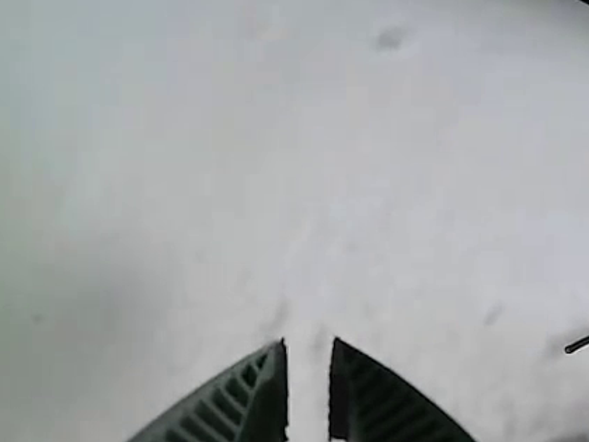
Prompt: The point at column 530, row 97 and the point at column 330, row 322: distance? Give it in cm. Tell me briefly.
Response: Close to 18.2 centimeters.

Prompt: If I'm looking through this camera, how far away is the point at column 330, row 322? Give it in cm. Tell me briefly.
Response: 26.9 centimeters.

Prompt: Give the depth of the point at column 89, row 132 relative to the camera. Give it in cm. Tell me briefly.
Response: Close to 31.6 centimeters.

Prompt: Which is nearest the camera out of the point at column 530, row 97 and the point at column 62, row 219? Answer in a sentence.
Response: That would be the point at column 62, row 219.

Prompt: For the point at column 46, row 69 and the point at column 443, row 389, which is farther from the camera? Answer in a sentence.
Response: I think the point at column 46, row 69.

Prompt: please estimate depth for the point at column 103, row 434
Give it in cm. Tell me briefly.
Response: 23.8 centimeters.

Prompt: Give an estimate of the distance between the point at column 46, row 69 and the point at column 103, row 434. Give it in cm. Tell me briefly.
Response: 19.4 centimeters

